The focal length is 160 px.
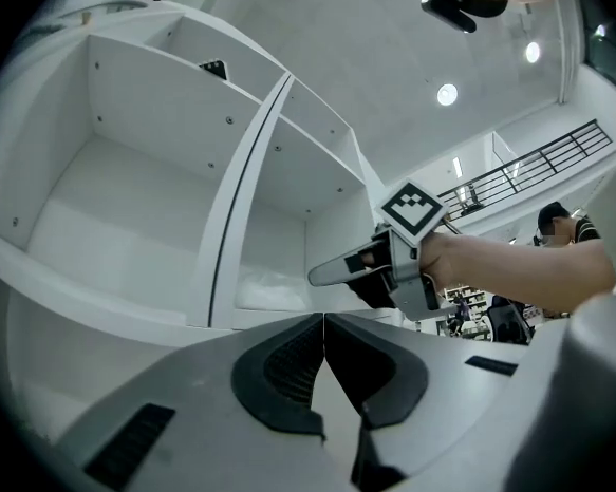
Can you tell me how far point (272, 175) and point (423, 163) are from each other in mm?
4998

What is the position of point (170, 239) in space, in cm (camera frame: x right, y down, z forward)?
(-27.2, -1.0, 26.5)

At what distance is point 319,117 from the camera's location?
44.5 centimetres

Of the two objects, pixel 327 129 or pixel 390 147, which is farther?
pixel 390 147

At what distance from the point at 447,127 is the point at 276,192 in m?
4.982

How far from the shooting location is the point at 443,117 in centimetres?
238.5

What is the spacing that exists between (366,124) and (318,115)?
3.907 metres

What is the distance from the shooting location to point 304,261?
475 millimetres

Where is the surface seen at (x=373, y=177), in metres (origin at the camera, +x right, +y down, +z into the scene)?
(0.593, -0.620, 1.308)

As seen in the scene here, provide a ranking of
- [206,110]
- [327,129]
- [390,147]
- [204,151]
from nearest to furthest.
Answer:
1. [206,110]
2. [204,151]
3. [327,129]
4. [390,147]

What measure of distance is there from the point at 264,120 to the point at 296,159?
11.3 centimetres

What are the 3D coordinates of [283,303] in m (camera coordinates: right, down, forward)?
(-0.062, 0.146, 0.394)

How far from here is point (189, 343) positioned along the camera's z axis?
8.7cm

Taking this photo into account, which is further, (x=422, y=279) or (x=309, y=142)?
(x=309, y=142)

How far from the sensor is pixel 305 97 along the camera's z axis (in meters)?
0.383

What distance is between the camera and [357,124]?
3140mm

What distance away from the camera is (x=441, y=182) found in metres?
3.399

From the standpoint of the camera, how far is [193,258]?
28.8 centimetres

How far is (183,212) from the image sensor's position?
29.2 cm

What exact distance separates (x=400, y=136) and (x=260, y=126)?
4.685 meters

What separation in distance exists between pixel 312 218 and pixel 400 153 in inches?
180.29

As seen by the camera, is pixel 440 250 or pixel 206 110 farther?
pixel 206 110

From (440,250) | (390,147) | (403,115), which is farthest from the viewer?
(390,147)
